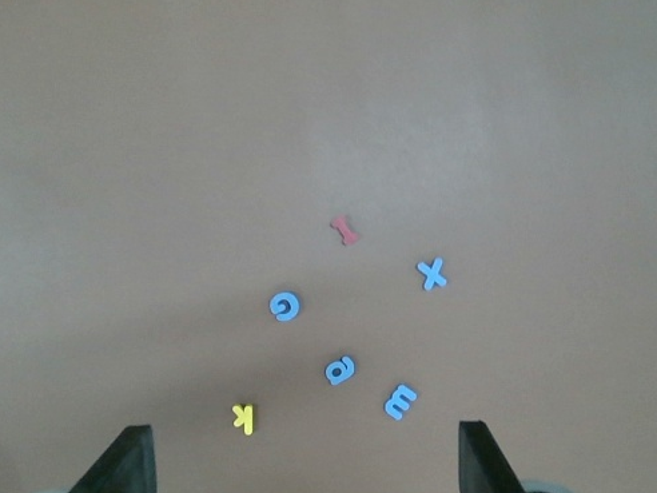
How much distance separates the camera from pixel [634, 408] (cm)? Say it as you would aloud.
fifty-nine centimetres

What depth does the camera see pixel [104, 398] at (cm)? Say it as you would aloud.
sixty centimetres

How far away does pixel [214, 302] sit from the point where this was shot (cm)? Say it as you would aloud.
fifty-nine centimetres

